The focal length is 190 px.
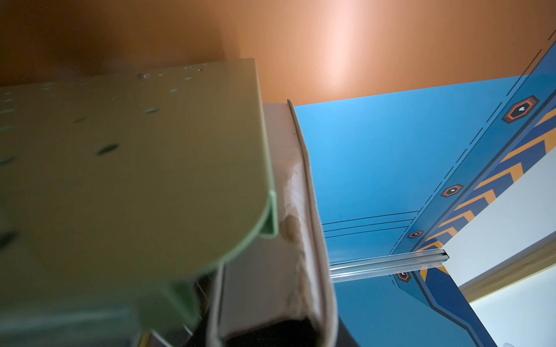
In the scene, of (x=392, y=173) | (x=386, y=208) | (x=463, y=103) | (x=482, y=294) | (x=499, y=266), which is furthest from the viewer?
(x=482, y=294)

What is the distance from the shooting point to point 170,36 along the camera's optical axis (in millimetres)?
211

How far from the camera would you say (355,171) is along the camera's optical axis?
38.3cm

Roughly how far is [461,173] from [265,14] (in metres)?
0.49

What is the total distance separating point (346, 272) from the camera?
66.6 cm

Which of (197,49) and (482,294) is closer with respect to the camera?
(197,49)

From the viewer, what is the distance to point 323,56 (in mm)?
238

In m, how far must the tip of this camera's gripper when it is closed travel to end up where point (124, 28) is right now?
0.26

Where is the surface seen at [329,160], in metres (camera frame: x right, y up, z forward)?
(0.106, 0.017, 0.356)

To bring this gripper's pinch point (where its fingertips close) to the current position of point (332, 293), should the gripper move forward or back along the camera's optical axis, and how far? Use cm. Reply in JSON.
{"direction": "back", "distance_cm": 2.9}

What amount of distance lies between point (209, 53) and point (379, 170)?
35.2cm

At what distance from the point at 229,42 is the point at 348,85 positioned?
0.16m

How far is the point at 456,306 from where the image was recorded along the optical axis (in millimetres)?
602

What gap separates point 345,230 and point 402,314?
0.34m

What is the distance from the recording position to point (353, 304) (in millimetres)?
628

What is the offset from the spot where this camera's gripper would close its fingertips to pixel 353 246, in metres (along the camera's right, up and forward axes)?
(0.260, -0.171, 0.516)

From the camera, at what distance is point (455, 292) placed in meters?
0.63

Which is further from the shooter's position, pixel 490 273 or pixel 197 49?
pixel 490 273

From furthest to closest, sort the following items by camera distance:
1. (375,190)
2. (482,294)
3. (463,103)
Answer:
1. (482,294)
2. (375,190)
3. (463,103)

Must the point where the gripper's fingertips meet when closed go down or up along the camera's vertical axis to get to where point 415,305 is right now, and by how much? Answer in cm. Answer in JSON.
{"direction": "down", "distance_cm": 34.7}

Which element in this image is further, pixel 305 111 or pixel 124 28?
pixel 305 111

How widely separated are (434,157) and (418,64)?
202 mm

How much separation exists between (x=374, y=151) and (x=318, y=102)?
0.15 m

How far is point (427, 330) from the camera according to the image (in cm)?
56.9

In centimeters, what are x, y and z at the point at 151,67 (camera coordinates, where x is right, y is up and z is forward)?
(-14.0, 11.3, 22.8)

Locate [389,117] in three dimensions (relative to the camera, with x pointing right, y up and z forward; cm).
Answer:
(18.6, 7.8, 30.6)

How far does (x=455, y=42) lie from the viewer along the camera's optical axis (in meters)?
0.24
